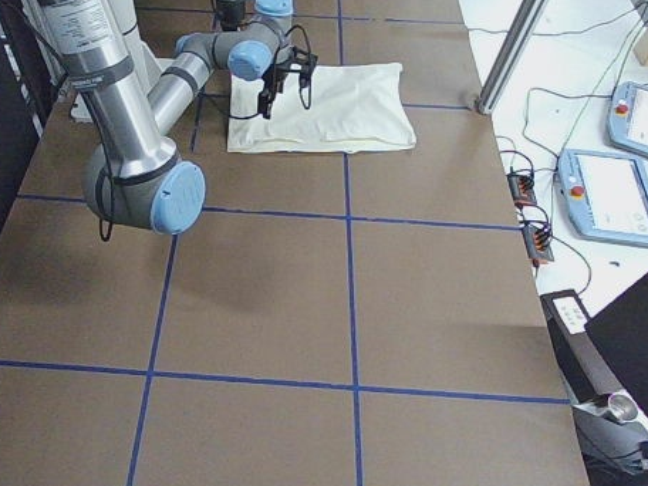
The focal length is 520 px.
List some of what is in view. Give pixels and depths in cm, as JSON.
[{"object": "black power strip", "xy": [537, 236], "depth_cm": 128.3}, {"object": "shiny metal cylinder", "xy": [620, 407], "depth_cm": 106.0}]
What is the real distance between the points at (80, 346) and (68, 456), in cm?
20.9
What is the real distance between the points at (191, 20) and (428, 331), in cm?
120.1
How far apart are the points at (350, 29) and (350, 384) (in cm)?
113.5
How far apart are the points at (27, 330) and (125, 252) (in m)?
0.26
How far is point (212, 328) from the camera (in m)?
1.07
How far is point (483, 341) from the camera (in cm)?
105.8
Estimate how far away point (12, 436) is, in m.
0.95
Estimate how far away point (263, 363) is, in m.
1.03
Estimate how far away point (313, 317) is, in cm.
108.7
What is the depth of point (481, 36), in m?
1.80
